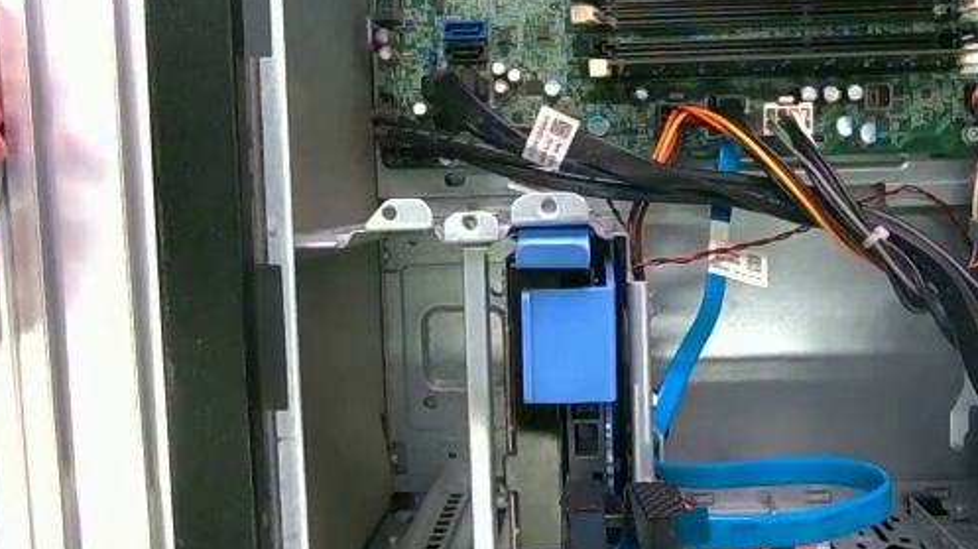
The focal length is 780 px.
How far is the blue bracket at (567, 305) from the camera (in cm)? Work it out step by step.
Actual size ≈ 4.0 cm
Edge pixels: (562, 227), (574, 402)
Size in pixels = √((574 - 562)² + (402 - 227)²) = 175 px
Distance = focal length × actual size / size in pixels = 780 × 4.0 / 175 = 17.8 cm
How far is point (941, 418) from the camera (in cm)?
33.3
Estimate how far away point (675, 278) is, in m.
0.335
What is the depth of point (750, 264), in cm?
27.4
